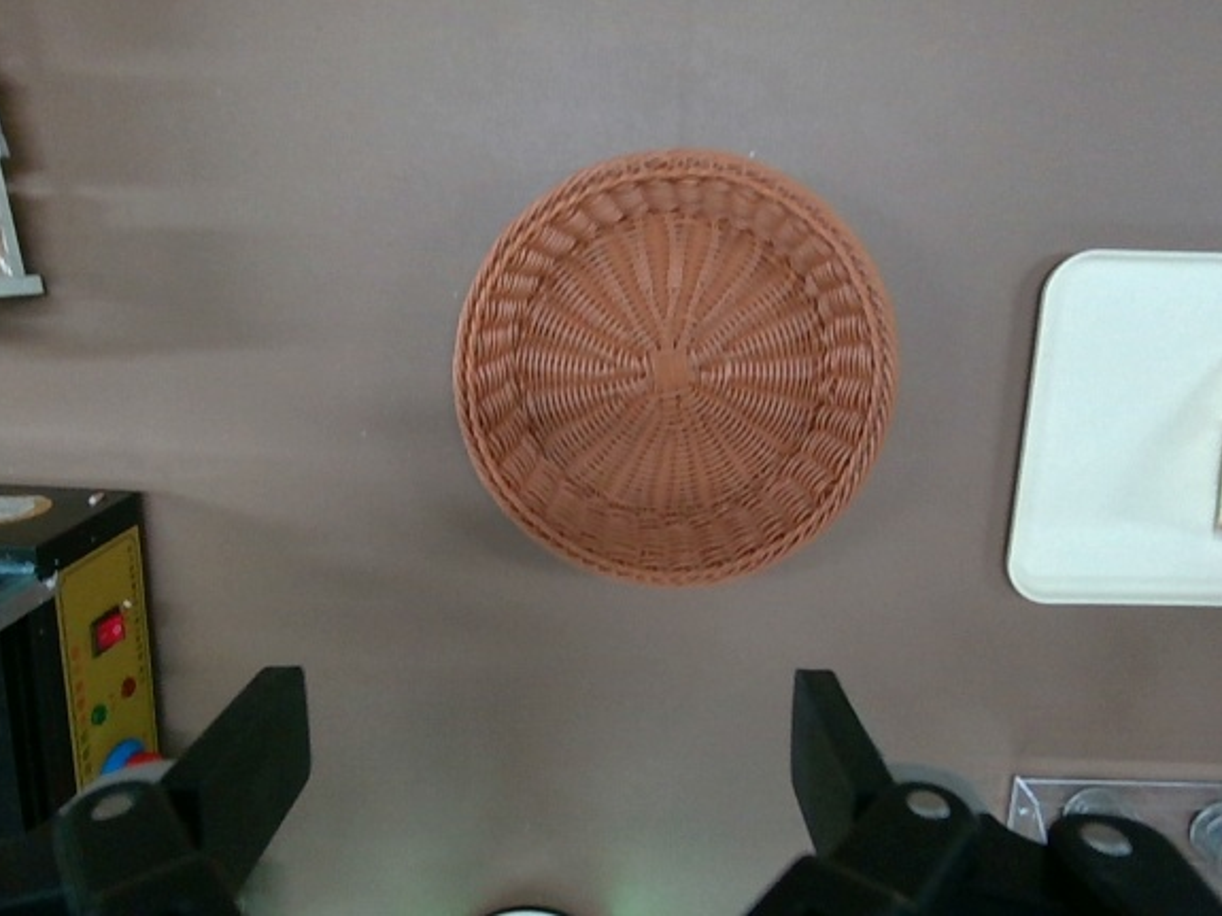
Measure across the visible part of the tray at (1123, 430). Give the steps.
Real span ≈ 26.7 cm
Opposite edges: (1149, 602), (1155, 253)
Span in the image = √((1155 − 1149)² + (602 − 253)²) = 349 px
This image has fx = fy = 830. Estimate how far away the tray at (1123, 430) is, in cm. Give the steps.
Distance = focal length × real span ÷ span in the image = 830 × 26.7 ÷ 349 = 63.5 cm
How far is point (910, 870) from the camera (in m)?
0.091
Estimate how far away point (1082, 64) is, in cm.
55.5
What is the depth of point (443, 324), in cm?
59.4
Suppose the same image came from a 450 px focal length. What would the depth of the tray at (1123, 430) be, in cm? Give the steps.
Distance = focal length × real span ÷ span in the image = 450 × 26.7 ÷ 349 = 34.4 cm
